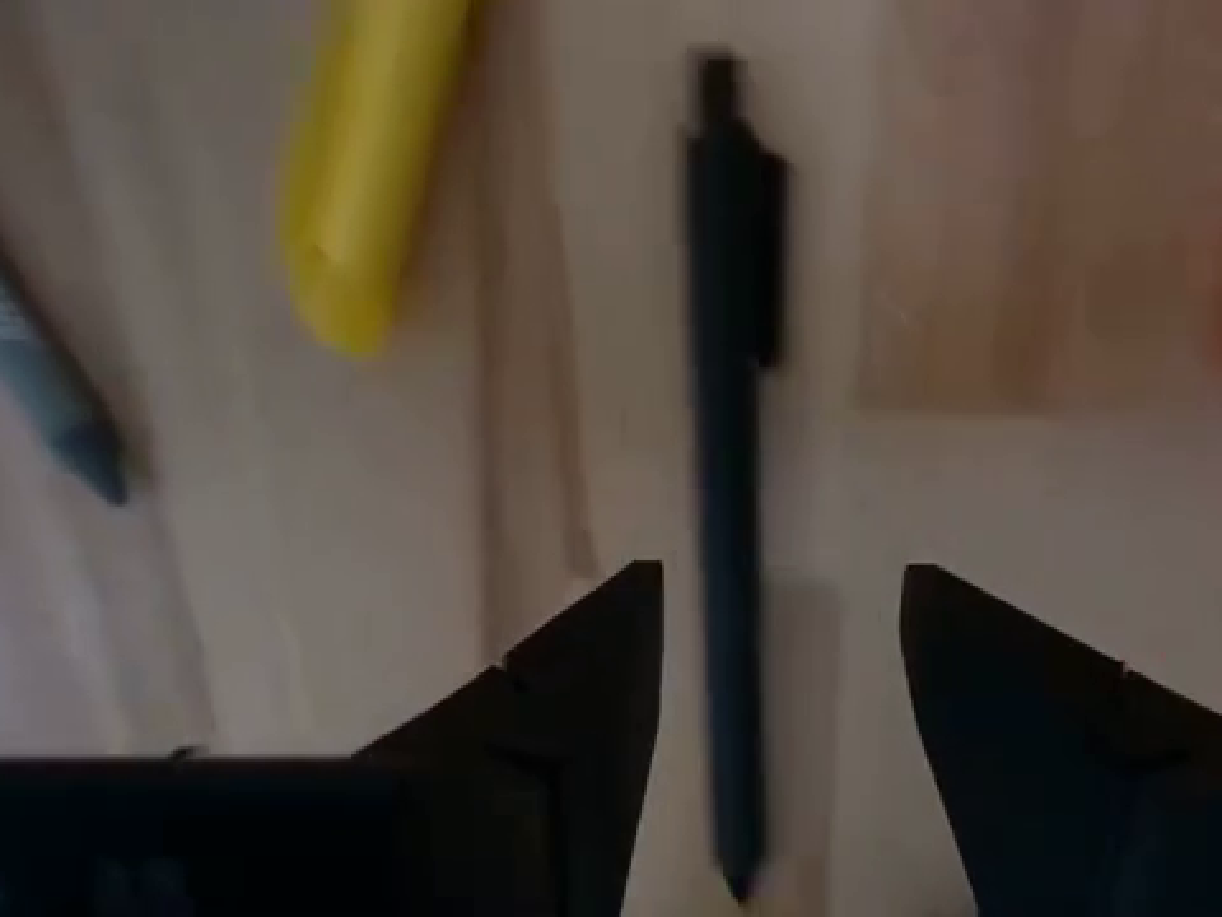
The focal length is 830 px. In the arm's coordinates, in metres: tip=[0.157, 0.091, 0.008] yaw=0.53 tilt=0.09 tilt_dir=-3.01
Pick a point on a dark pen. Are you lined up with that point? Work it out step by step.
Dark pen: at (724, 383)
Where the gripper would land: (798, 534)
Gap right in the image: about -0.012 m
Gap up in the image: about 0.025 m
Image right, in the arm's axes = (cos(yaw), sin(yaw)) = (cos(0.53), sin(0.53)) = (0.863, 0.506)
Image up, in the arm's axes = (-sin(yaw), cos(yaw)) = (-0.506, 0.863)
Move = gap right * image right + gap up * image up = -0.012 * (0.863, 0.506) + 0.025 * (-0.506, 0.863) = (-0.023, 0.016) m
New position = tip + move = (0.157, 0.091) + (-0.023, 0.016) = (0.134, 0.107) m
Length of the move = sqrt((-0.023)^2 + 0.016^2) = 0.028 m
Lined up (within 0.02 m)? 0.028 >= 0.02, so no
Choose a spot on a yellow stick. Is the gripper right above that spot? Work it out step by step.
Yellow stick: at (372, 166)
Where the gripper would land: (798, 534)
Gap right in the image: about -0.056 m
Gap up in the image: about 0.056 m
Image right, in the arm's axes = (cos(yaw), sin(yaw)) = (cos(0.53), sin(0.53)) = (0.863, 0.506)
Image up, in the arm's axes = (-sin(yaw), cos(yaw)) = (-0.506, 0.863)
Move = gap right * image right + gap up * image up = -0.056 * (0.863, 0.506) + 0.056 * (-0.506, 0.863) = (-0.077, 0.020) m
New position = tip + move = (0.157, 0.091) + (-0.077, 0.020) = (0.080, 0.111) m
Length of the move = sqrt((-0.077)^2 + 0.020^2) = 0.080 m
Lined up (within 0.02 m)? 0.080 >= 0.02, so no
